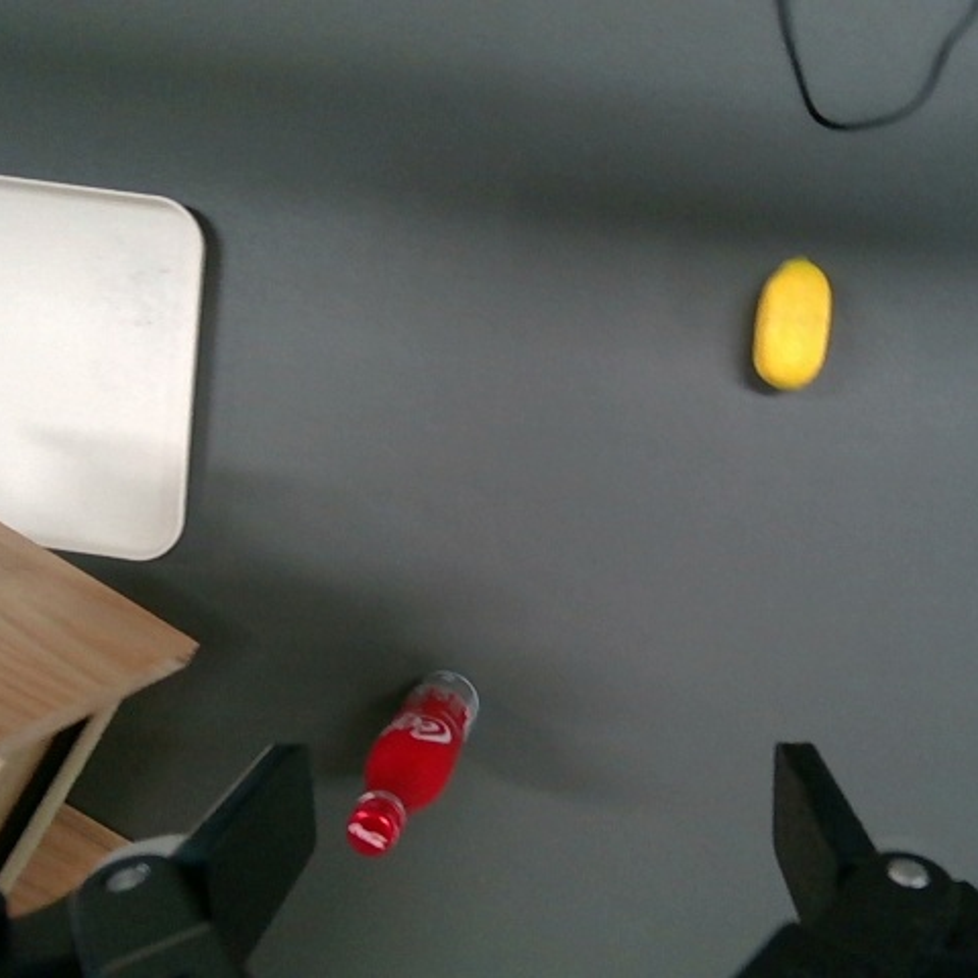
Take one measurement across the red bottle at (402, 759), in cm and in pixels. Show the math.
Actual size: about 5.2 cm
Edges: (374, 742), (445, 786)
Size in pixels = sqrt((445 - 374)^2 + (786 - 742)^2) = 84 px
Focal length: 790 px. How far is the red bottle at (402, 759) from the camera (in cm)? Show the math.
Distance from the camera = focal length * actual size / size in pixels = 790 * 5.2 / 84 = 48.9 cm
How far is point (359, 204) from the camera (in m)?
0.569
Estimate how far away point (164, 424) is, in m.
0.588
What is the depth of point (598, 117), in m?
0.560
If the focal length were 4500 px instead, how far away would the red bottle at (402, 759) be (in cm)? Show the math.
Distance from the camera = focal length * actual size / size in pixels = 4500 * 5.2 / 84 = 278.6 cm
